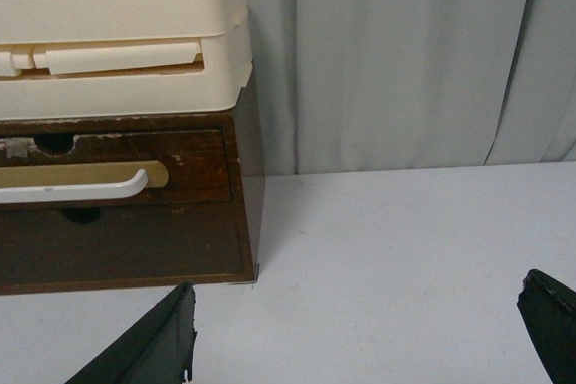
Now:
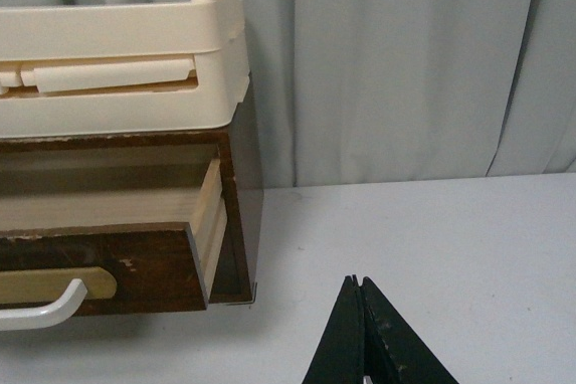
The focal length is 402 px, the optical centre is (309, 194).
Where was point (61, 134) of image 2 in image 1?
[72, 115]
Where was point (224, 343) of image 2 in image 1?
[228, 320]
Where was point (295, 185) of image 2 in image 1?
[296, 172]
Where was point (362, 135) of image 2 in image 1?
[362, 123]
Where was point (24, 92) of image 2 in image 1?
[36, 75]
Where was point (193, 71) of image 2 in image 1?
[199, 55]
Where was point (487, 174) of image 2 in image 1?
[484, 162]
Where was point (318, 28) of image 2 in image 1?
[319, 17]
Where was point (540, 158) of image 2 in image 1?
[537, 147]
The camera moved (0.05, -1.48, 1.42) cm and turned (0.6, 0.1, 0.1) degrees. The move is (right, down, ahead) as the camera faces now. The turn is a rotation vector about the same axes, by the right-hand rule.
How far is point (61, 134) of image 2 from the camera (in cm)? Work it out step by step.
Match in image 1: (72, 115)
Lens distortion: small
Without the rotation = (72, 115) rotated by (-0.6, -0.1, -0.1) degrees = (71, 120)
Disparity in y = 120 - 134 = -14 px
Pixels from centre = 120 - 194 = -74 px
Depth = (focal length * move down - pixels from centre * move ahead) / disparity = (402 * (-1.48) - (-74) * 1.42) / (-14) = (-594.96 - (-105.08)) / (-14) = -489.88 / (-14) = 35.0 cm
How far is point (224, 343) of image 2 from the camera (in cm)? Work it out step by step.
Match in image 1: (228, 320)
Lens distortion: small
Without the rotation = (228, 320) rotated by (-0.6, -0.1, -0.1) degrees = (227, 325)
Disparity in y = 325 - 343 = -18 px
Pixels from centre = 325 - 194 = 131 px
Depth = (focal length * move down - pixels from centre * move ahead) / disparity = (402 * (-1.48) - 131 * 1.42) / (-18) = (-594.96 - 186.02) / (-18) = -780.98 / (-18) = 43.4 cm
